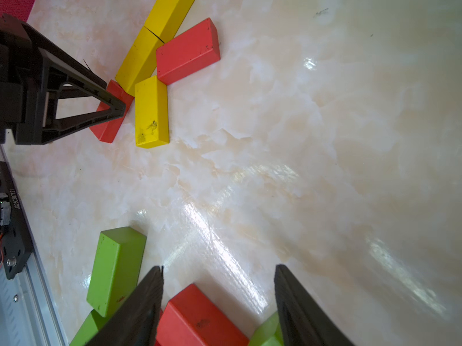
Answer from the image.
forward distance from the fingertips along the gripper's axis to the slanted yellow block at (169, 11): 6.6 inches.
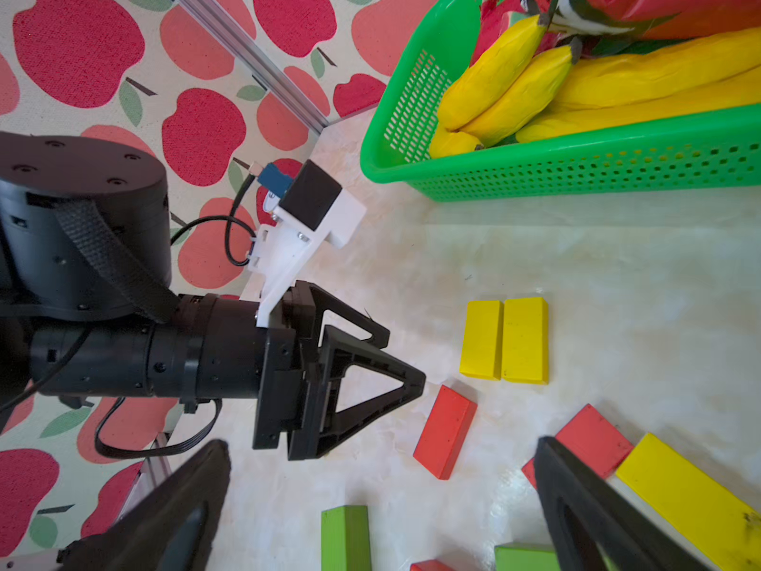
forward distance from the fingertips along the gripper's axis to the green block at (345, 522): 3.5 inches.
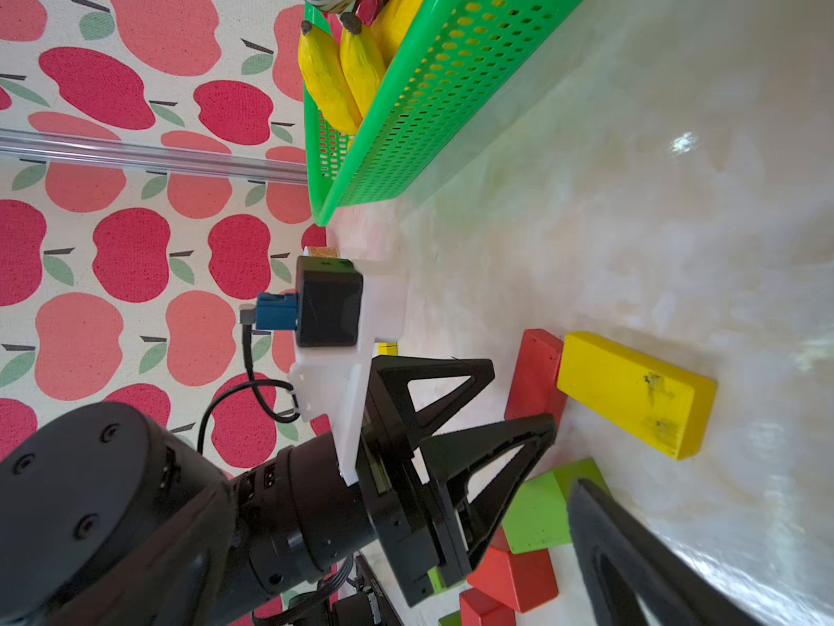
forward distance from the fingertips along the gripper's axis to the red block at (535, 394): 3.9 inches.
